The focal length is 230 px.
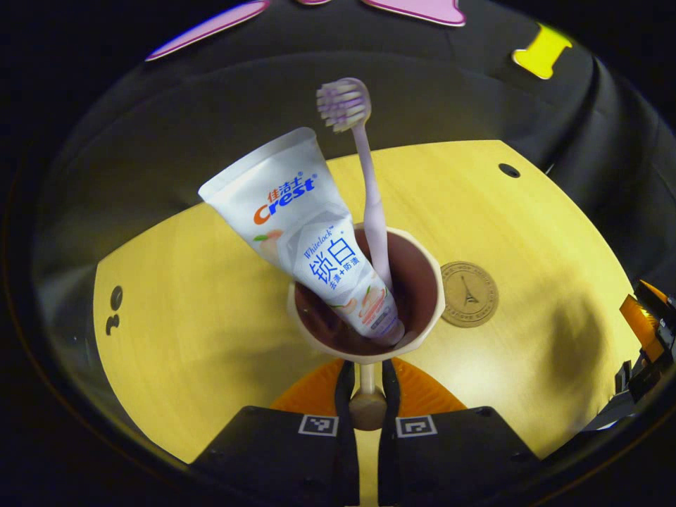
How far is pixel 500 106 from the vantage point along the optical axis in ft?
0.86

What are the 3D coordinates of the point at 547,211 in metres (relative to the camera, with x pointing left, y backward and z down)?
(-0.368, -0.267, -0.092)

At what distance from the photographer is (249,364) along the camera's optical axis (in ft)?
0.66

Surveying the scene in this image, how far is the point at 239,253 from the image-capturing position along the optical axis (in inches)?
10.50

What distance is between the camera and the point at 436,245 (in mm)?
246

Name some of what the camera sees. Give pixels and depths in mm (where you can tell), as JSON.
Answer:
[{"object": "round brown coaster", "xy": [469, 293], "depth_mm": 213}, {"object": "beige matt plastic cup", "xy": [434, 282]}, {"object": "pale yellow wood-grain desktop", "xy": [201, 310], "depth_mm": 230}, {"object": "pale lilac toothbrush", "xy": [371, 212]}, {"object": "white toothpaste tube", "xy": [300, 218]}]

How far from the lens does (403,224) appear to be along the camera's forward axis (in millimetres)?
265

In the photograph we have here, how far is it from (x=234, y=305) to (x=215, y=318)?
3.2 centimetres

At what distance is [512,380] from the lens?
153 mm

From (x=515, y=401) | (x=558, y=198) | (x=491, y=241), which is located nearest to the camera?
(x=515, y=401)

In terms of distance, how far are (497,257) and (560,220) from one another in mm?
223

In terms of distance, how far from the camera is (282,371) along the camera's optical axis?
194 millimetres

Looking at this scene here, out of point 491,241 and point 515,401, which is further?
point 491,241

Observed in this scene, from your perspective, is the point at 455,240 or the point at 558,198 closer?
the point at 455,240

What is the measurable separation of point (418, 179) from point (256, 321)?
303 mm

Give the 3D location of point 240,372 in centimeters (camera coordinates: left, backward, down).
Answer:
(11.0, -19.5, 14.1)

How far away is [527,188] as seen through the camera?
0.973 feet

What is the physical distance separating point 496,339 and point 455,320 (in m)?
0.06
